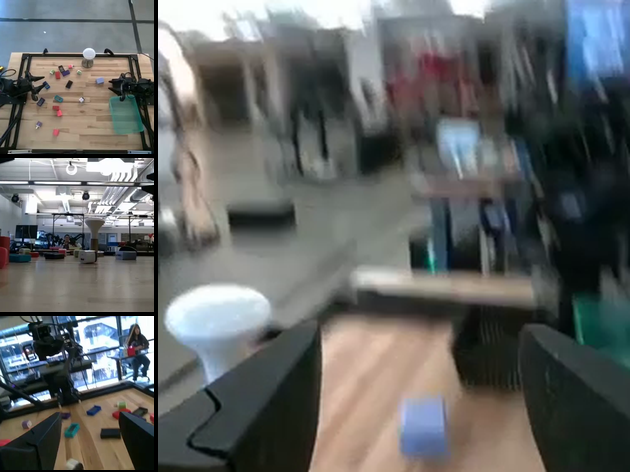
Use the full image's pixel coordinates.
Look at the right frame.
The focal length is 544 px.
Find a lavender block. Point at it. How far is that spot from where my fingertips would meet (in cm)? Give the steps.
Where the fingertips would meet: at (424, 356), depth ≈ 11.0 cm
Lavender block: at (425, 429), depth ≈ 51.8 cm
Ahead = object depth − fingertip depth = 51.8 − 11.0 = 40.8 cm
Right of the fingertips ≈ 3.9 cm
Down from the fingertips ≈ 14.1 cm
Distance = √(ahead² + right² + down²) = √(40.8² + 3.9² + 14.1²) = 43.3 cm
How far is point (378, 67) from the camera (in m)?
4.14
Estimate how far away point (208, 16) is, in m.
4.13
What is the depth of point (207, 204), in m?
3.95
